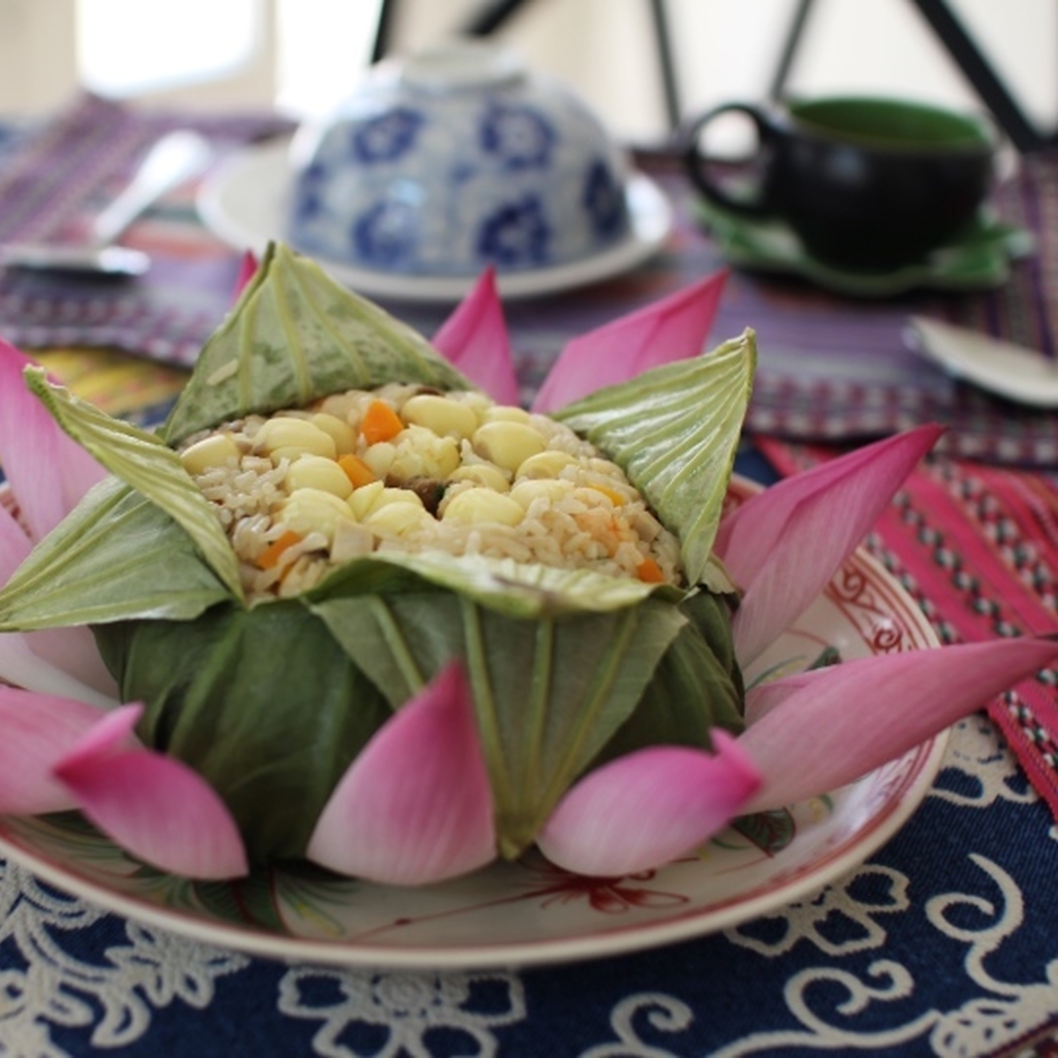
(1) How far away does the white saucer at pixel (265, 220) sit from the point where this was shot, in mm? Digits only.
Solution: 841
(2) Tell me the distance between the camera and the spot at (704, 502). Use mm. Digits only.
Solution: 518
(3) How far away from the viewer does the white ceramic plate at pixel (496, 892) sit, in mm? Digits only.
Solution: 493
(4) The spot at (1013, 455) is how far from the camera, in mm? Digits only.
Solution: 706
